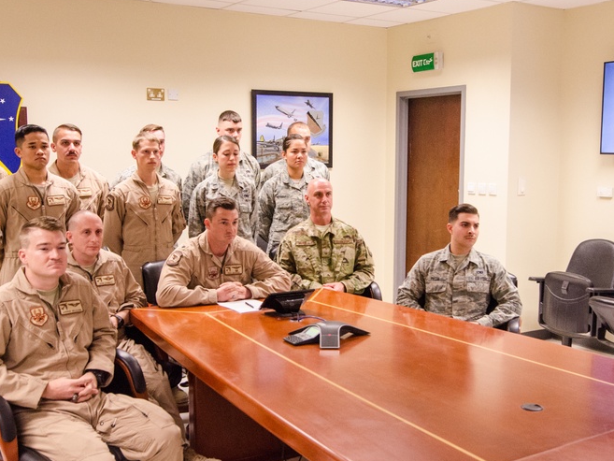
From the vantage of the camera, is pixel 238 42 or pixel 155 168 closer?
pixel 155 168

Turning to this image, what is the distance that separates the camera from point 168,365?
413 centimetres

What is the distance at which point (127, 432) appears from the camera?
293cm

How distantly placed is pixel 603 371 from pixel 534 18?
14.2 feet

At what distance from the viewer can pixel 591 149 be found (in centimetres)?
641

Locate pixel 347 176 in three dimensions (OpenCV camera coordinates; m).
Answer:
(0.41, -0.55, 7.59)

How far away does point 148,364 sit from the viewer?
3.90 metres

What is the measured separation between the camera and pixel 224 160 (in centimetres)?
529

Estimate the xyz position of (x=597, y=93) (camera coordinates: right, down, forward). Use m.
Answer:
(2.48, -1.17, 6.30)

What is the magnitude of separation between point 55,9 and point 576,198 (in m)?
4.67

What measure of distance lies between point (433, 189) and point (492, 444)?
17.8ft

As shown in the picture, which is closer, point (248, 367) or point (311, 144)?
point (248, 367)

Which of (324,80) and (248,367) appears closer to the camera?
(248,367)

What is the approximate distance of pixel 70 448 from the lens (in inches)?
107

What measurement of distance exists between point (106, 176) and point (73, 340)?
336 cm

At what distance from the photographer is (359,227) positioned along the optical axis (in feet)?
25.3

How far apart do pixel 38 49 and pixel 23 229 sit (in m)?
3.34

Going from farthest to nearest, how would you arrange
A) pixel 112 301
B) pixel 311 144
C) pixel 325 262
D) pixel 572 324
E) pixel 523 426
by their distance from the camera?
pixel 311 144, pixel 572 324, pixel 325 262, pixel 112 301, pixel 523 426

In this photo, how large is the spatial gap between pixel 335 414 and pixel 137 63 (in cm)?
472

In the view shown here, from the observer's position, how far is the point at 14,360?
2939 millimetres

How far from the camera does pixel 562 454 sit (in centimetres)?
202

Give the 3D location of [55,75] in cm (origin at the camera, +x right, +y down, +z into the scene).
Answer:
(-201, -124, 602)

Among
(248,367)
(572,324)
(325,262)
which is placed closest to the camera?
(248,367)
